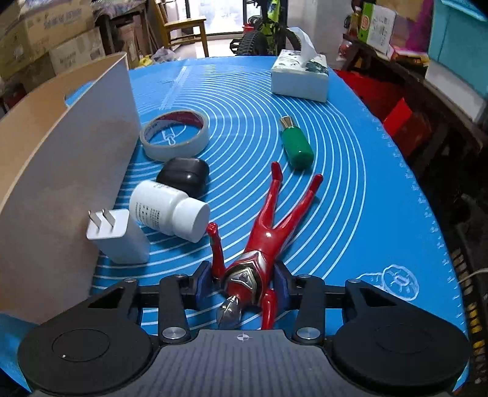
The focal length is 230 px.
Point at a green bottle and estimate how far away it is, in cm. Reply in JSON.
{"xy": [297, 146], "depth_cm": 21.6}
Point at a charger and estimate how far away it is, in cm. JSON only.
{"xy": [117, 241], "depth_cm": 14.0}
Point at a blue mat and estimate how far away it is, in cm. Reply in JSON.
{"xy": [350, 189], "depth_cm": 21.3}
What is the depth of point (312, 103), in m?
0.313
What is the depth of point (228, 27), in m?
2.205
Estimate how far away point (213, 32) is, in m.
2.225
